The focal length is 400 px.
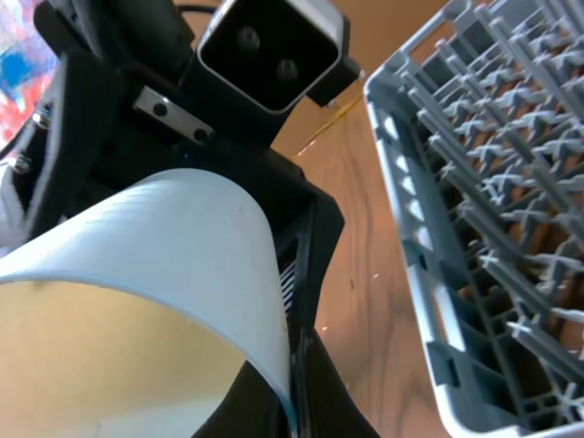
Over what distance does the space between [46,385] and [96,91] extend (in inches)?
3.53

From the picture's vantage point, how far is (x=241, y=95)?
164 millimetres

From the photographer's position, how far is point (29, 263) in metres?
0.067

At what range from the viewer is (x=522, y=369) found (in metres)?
0.296

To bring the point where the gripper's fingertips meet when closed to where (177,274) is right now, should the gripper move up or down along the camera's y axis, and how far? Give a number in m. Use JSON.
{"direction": "up", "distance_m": 0.024}

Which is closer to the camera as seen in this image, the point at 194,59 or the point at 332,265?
the point at 194,59

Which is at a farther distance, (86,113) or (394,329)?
(394,329)

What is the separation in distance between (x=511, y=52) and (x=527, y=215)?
245mm

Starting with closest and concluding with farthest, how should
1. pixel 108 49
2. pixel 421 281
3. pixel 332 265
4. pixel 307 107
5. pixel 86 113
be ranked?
pixel 86 113, pixel 108 49, pixel 421 281, pixel 332 265, pixel 307 107

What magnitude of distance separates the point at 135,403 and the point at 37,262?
6.3cm

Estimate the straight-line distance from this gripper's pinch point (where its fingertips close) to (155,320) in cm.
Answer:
4.9

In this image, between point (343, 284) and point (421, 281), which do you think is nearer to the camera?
point (421, 281)

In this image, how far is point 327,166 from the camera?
29.37 inches

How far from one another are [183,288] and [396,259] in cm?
43.0

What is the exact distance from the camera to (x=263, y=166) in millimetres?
174

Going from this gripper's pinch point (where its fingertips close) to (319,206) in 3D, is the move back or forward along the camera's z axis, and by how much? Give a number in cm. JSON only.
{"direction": "forward", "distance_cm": 8.4}

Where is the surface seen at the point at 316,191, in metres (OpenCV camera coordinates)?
(0.011, -0.013, 0.183)

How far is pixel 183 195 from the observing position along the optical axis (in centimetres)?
10.4

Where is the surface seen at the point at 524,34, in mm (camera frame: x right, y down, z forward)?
(282, -223, 478)

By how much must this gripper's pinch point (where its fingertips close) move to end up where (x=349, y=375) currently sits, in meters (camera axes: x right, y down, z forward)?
(0.065, 0.137, 0.339)

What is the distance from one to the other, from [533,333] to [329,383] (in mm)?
209

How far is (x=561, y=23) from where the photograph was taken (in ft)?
1.434

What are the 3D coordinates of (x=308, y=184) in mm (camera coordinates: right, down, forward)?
(8, -16, 184)

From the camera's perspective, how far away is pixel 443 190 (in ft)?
1.503

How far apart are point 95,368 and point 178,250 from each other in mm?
59

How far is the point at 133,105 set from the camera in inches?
6.46

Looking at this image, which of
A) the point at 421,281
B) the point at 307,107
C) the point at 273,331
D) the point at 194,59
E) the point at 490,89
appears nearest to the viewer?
the point at 273,331
